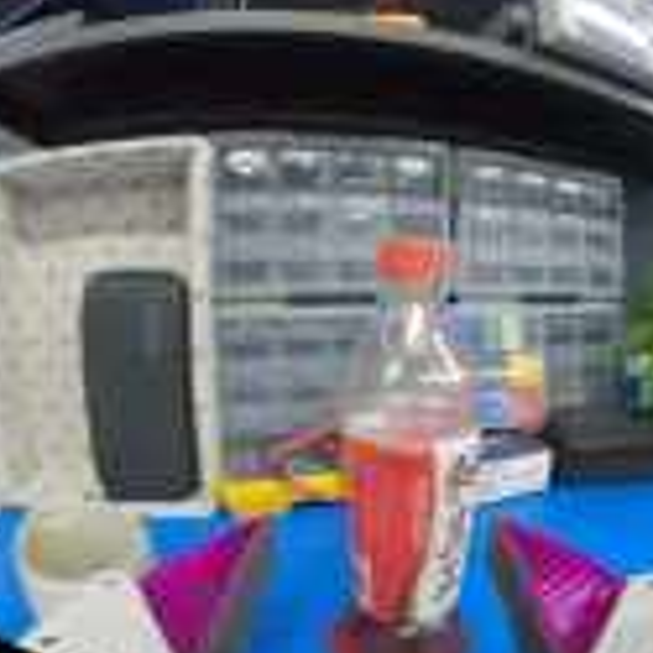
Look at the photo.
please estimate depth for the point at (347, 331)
19.8 inches
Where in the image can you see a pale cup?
(80, 551)
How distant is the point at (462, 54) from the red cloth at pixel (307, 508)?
Red cloth not visible
